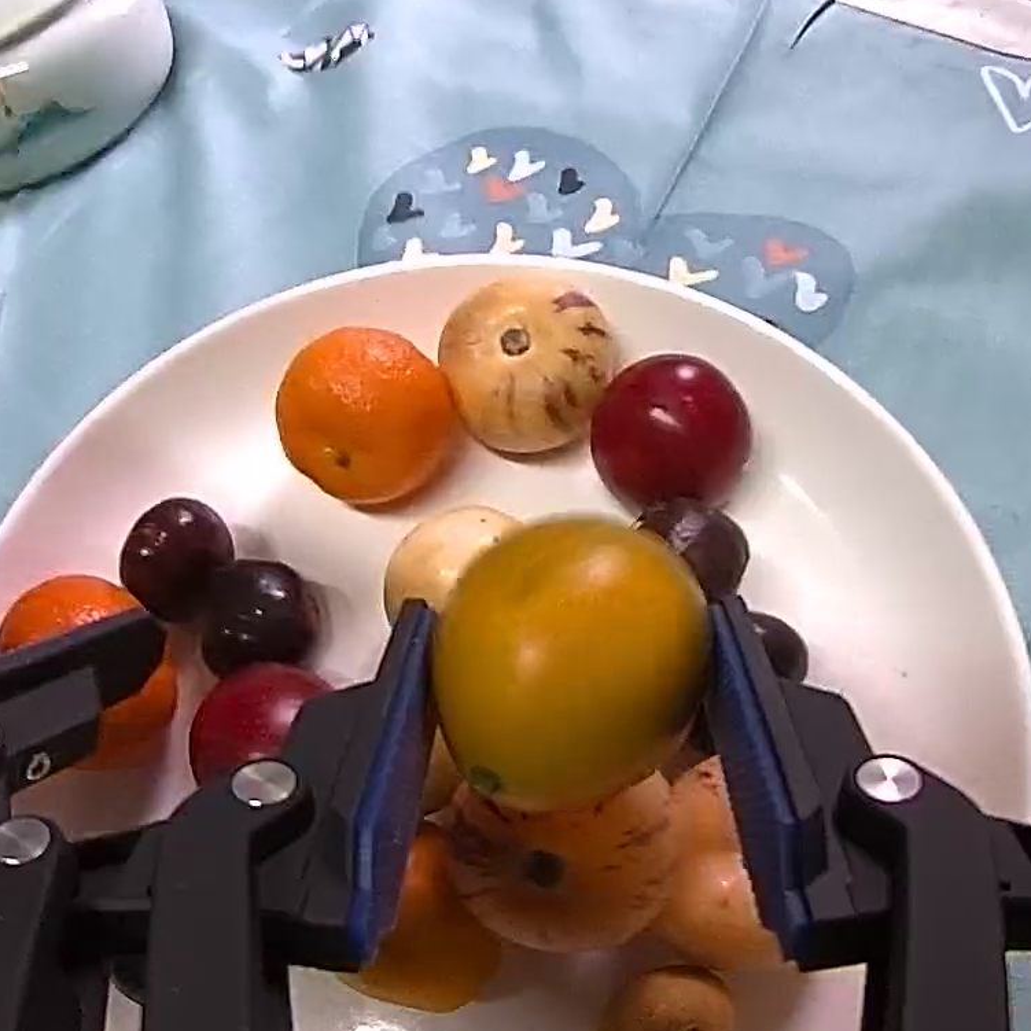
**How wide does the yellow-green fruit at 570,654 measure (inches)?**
1.3 in

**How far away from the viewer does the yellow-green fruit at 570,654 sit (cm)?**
9.2 cm

